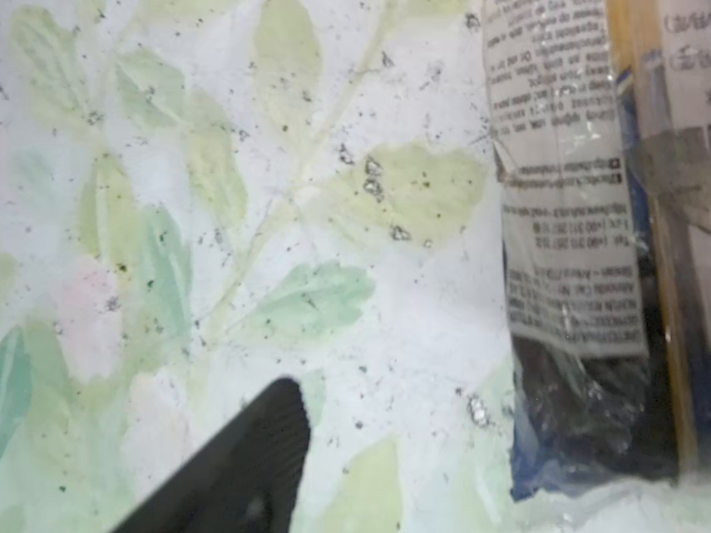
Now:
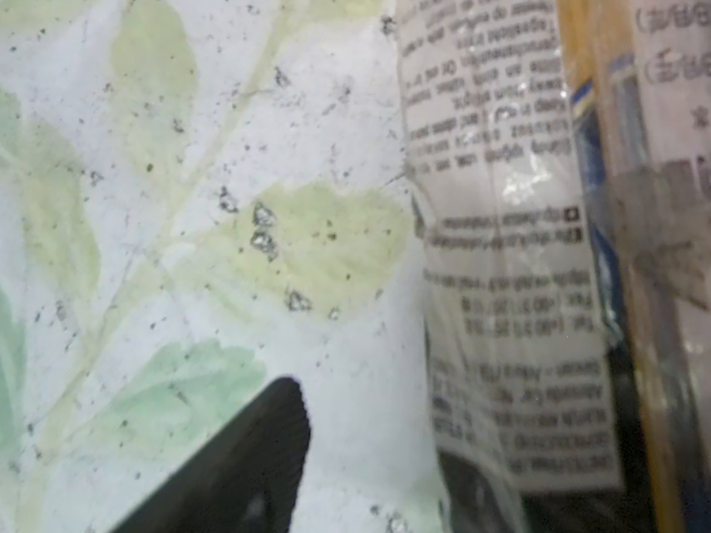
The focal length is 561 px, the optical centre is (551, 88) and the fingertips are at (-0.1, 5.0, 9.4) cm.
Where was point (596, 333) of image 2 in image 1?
[630, 247]
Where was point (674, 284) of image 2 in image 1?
[687, 215]
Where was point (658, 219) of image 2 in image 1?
[676, 169]
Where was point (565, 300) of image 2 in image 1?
[608, 224]
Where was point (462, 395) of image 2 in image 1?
[532, 293]
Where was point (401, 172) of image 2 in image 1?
[480, 135]
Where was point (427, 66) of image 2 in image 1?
[509, 55]
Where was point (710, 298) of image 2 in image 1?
out of view
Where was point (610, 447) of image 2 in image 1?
[639, 326]
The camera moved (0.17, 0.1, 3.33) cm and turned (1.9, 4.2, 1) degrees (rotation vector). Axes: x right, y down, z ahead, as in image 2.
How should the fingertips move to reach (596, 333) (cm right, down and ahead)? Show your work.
Same point in image 1: (630, 247)
Lens distortion: small
Without the rotation = (630, 247) rotated by (-1.9, -4.2, -1) degrees = (592, 265)
Parallax in y = 265 - 333 = -68 px
Pixels from centre = 265 - 88 = 177 px
Depth = (focal length × move down - pixels from centre × move ahead) / parallax = (561 × 0.1 - 177 × 3.33) / (-68) = (56.1 - 589.41) / (-68) = -533.31 / (-68) = 7.8 cm
Right of the camera ≈ 0.6 cm
Down from the camera ≈ 3.2 cm
Offset = (right, down, depth) - fingertips = (0.6, 3.2, 7.8) - (-0.1, 5.0, 9.4) = (0.7, -1.8, -1.6) cm
If I closed now, would that point be between the fingertips? no
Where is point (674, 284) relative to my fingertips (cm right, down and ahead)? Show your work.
Same point in image 1: (687, 215)
Lens distortion: small
Without the rotation = (687, 215) rotated by (-1.9, -4.2, -1) degrees = (647, 231)
Parallax in y = 231 - 284 = -53 px
Pixels from centre = 231 - 88 = 143 px
Depth = (focal length × move down - pixels from centre × move ahead) / parallax = (561 × 0.1 - 143 × 3.33) / (-53) = (56.1 - 476.19) / (-53) = -420.09 / (-53) = 7.9 cm
Right of the camera ≈ 1.7 cm
Down from the camera ≈ 2.6 cm
Offset = (right, down, depth) - fingertips = (1.7, 2.6, 7.9) - (-0.1, 5.0, 9.4) = (1.8, -2.4, -1.5) cm
If I closed now, would that point be between the fingertips? no
